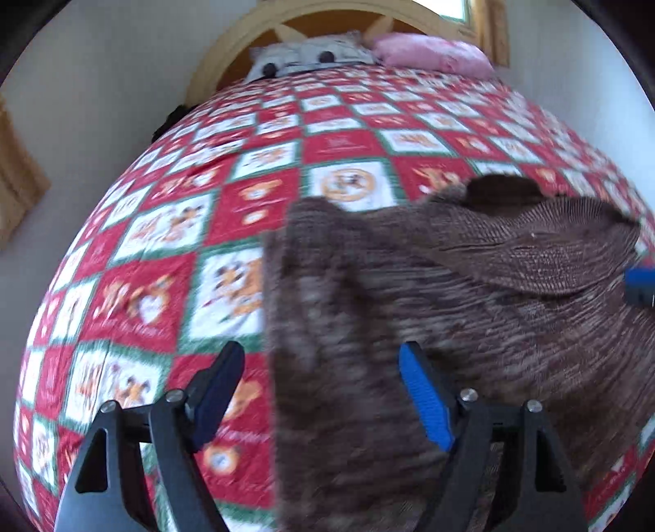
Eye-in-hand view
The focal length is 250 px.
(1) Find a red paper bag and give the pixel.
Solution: not in the image
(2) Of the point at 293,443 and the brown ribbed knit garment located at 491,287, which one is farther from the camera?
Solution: the brown ribbed knit garment located at 491,287
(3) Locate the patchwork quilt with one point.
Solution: 172,229
